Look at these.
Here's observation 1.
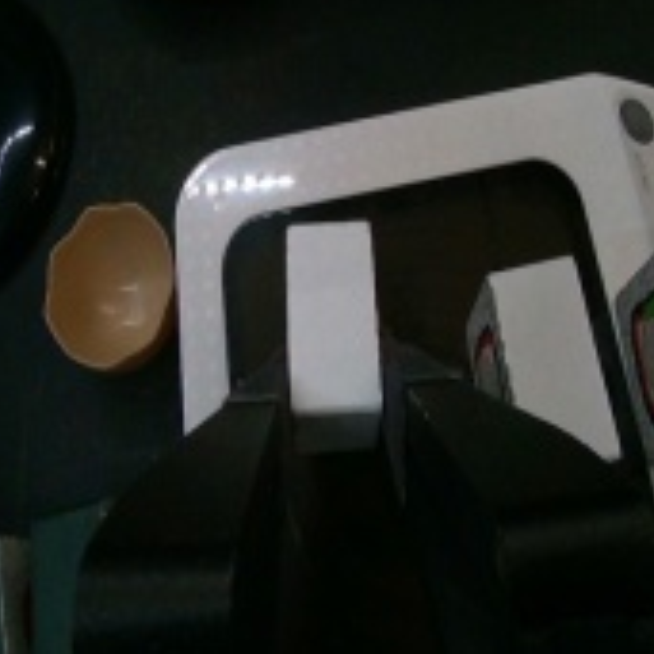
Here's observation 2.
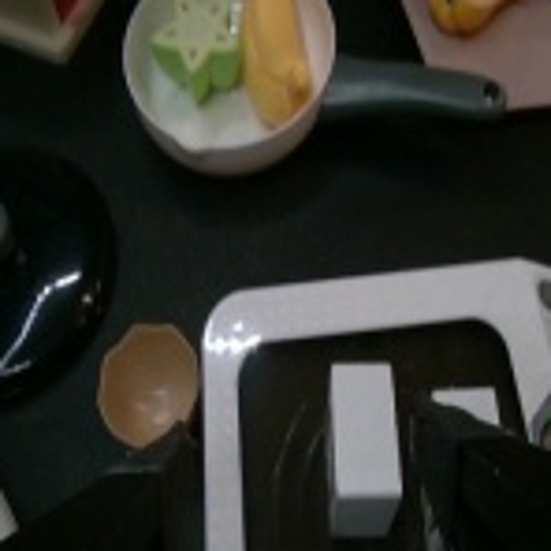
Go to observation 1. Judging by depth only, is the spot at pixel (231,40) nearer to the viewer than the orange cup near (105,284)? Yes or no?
No.
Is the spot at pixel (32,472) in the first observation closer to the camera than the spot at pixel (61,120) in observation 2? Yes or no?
Yes.
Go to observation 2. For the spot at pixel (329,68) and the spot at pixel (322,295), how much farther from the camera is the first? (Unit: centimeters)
~6.5cm.
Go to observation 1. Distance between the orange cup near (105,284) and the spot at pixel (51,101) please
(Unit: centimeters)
~6.9cm.
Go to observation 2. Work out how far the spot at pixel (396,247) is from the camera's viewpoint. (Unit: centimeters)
~31.2cm.
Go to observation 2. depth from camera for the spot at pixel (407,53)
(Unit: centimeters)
~38.1cm.
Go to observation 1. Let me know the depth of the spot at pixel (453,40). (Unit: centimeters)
~24.2cm.
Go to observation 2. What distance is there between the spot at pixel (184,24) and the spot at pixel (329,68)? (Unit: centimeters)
~8.9cm.
